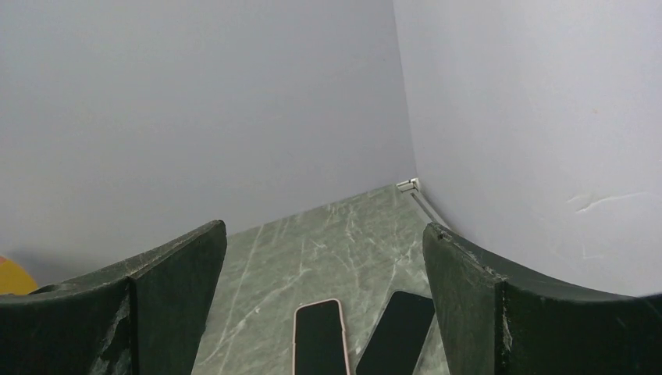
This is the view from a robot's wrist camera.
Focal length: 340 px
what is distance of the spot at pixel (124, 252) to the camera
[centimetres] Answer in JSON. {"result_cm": 73.8}
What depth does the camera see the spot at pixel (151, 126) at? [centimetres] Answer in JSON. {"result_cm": 64.6}
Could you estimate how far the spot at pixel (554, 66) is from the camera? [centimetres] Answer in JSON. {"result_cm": 31.2}
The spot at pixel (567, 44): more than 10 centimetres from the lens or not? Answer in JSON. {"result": true}
